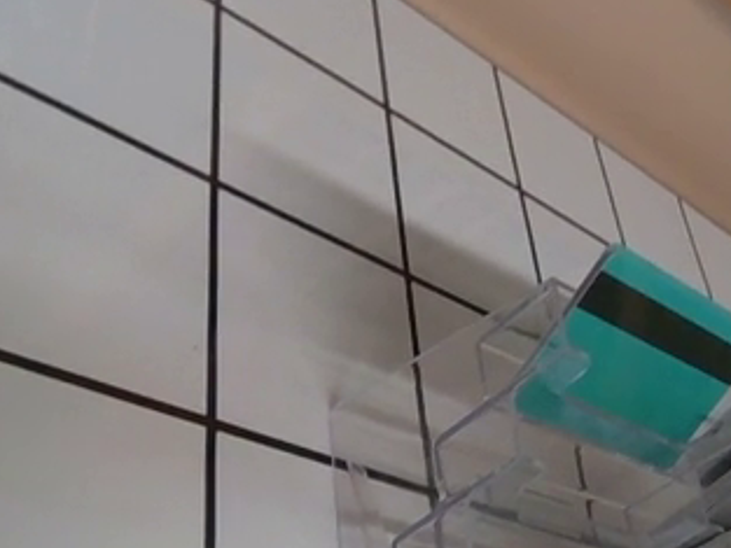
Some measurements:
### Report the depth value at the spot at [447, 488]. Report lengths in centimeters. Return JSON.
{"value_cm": 34.4}

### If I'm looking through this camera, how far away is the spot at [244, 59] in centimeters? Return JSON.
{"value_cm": 39.6}

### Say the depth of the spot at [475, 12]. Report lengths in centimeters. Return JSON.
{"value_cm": 57.8}

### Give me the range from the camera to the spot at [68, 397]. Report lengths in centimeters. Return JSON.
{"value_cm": 25.2}

